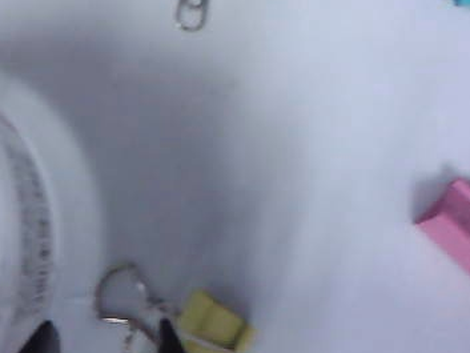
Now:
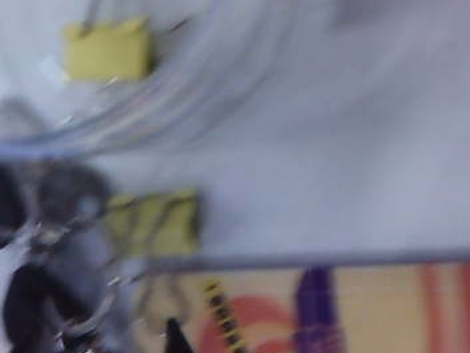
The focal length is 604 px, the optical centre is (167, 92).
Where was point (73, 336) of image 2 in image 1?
out of view
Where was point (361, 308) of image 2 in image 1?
out of view
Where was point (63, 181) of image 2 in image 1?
out of view
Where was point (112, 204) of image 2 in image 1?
out of view
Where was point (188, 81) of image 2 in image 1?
out of view
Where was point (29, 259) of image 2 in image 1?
out of view
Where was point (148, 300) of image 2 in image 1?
out of view
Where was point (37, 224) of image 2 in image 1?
out of view
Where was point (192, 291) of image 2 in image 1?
out of view
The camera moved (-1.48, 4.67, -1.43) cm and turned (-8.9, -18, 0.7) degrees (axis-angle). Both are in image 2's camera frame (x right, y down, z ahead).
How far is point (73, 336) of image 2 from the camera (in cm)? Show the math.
In image 1: out of view, so can't triangulate
Estimated depth ≈ 16.5 cm
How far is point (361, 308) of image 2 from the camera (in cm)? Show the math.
In image 1: out of view, so can't triangulate
Estimated depth ≈ 15.1 cm
